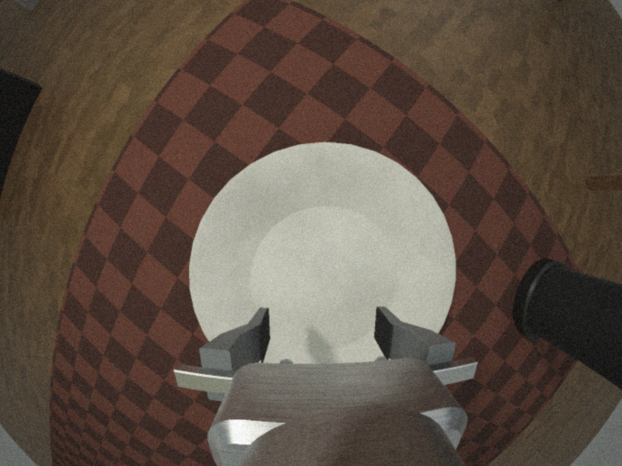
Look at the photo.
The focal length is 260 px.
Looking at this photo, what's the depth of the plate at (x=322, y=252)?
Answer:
approximately 199 millimetres
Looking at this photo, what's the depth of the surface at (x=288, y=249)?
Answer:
approximately 198 millimetres
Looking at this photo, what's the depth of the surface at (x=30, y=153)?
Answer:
approximately 733 millimetres
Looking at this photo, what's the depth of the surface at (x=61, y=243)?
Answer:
approximately 781 millimetres
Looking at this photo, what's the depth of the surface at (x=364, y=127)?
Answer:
approximately 195 millimetres
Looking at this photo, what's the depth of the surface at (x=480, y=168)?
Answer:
approximately 200 millimetres
